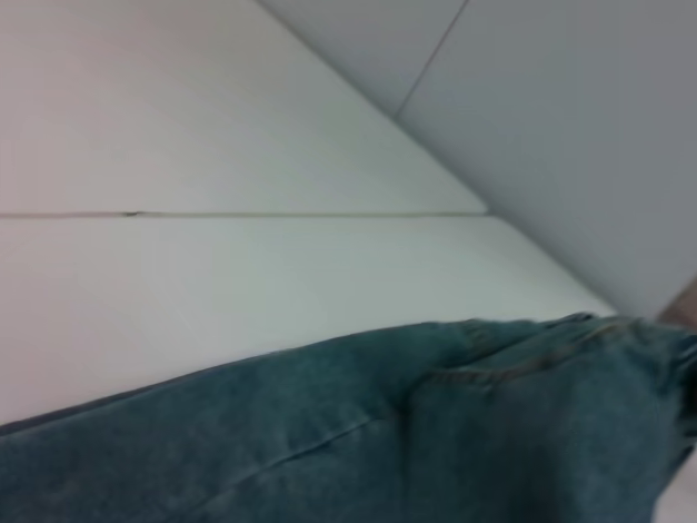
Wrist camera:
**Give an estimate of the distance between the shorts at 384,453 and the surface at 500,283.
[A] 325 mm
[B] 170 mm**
[A]

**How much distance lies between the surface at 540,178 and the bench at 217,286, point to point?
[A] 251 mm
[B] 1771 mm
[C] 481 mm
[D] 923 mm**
[C]

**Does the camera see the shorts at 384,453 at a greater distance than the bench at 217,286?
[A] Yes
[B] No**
[B]

